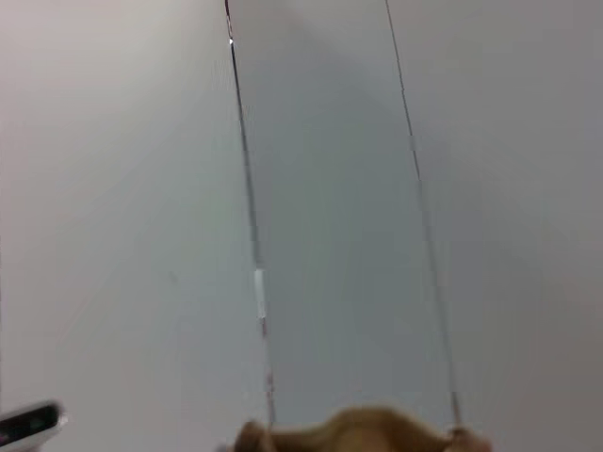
Say which is more distant from the camera: the surface at column 476, row 92 or the surface at column 357, row 72.
The surface at column 357, row 72.
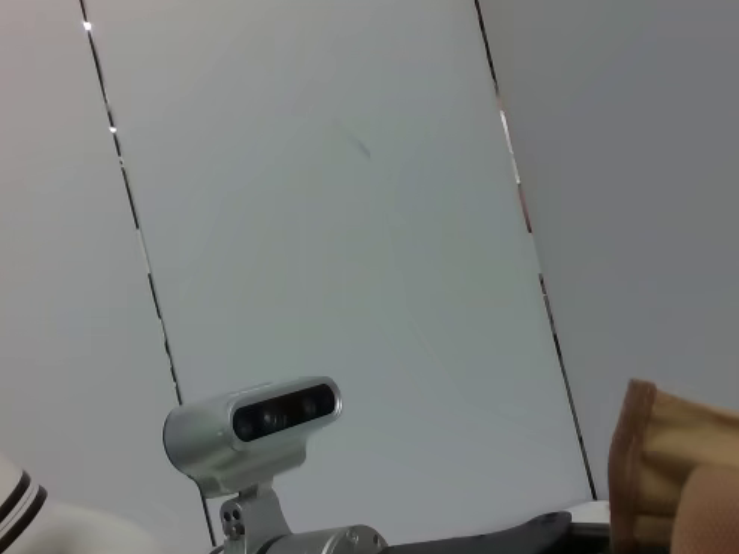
Say which is more distant from the camera: the surface at column 724, row 236 or the surface at column 173, row 136.
The surface at column 173, row 136.
